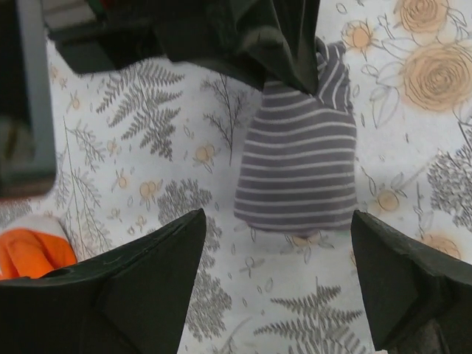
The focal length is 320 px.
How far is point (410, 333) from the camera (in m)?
0.083
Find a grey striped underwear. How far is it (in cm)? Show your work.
Location: (295, 192)
Opposite edges: (246, 137), (355, 137)
Size in the image = 355 − 246 = 109 px
Real size ≈ 6.4 cm
Distance from the camera = focal length × real size ÷ size in the image = 320 × 6.4 ÷ 109 = 18.8 cm
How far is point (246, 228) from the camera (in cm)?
22.4
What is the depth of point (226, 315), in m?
0.230
